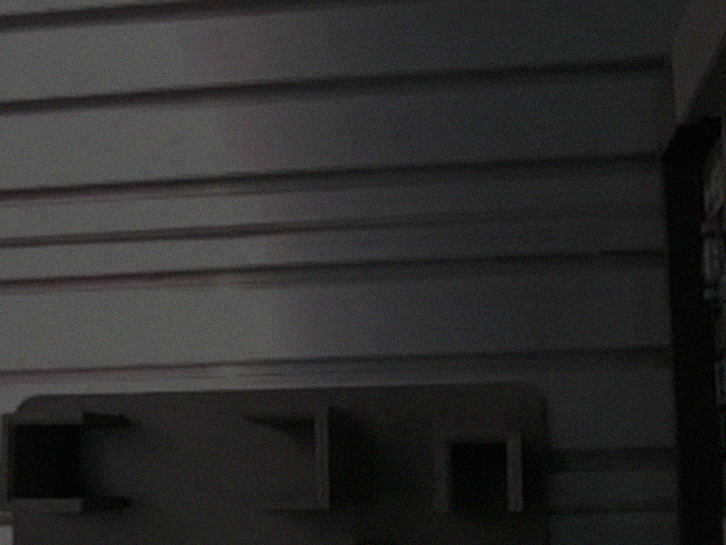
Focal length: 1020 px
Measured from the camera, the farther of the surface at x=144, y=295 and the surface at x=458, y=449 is the surface at x=144, y=295.
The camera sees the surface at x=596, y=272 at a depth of 0.402 metres.
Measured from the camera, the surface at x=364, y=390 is 0.403 metres away.
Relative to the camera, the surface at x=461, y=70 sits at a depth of 0.427 metres.
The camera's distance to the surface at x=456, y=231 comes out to 0.415 metres.
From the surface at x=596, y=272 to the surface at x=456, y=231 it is 0.059 metres.
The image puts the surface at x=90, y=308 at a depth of 0.432 metres.
